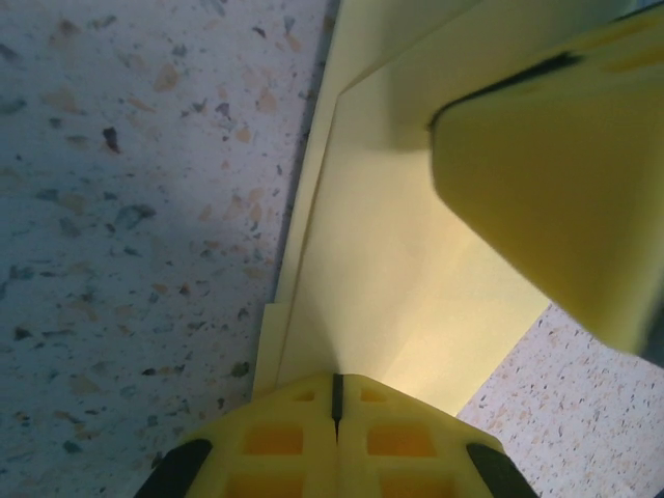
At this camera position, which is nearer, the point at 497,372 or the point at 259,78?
the point at 259,78

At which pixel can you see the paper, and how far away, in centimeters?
(384, 270), 9.2 centimeters

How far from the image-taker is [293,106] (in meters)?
0.073

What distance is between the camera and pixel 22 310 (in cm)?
6.1

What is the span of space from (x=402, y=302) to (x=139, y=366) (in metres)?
0.058

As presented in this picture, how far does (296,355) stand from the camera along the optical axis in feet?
0.281

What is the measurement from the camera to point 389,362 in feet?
0.335

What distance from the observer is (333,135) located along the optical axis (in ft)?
0.250

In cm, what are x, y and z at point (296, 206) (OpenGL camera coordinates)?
(-0.7, 0.8, -7.7)

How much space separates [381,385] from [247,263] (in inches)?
1.45

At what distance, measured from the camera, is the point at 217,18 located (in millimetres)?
63

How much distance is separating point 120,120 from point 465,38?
2.69 inches

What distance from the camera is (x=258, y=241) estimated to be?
0.250 feet

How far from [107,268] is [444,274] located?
0.075 metres

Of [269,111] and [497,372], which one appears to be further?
[497,372]

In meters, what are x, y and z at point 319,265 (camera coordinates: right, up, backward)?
(-0.003, -0.003, -0.082)

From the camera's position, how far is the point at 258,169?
0.238 ft
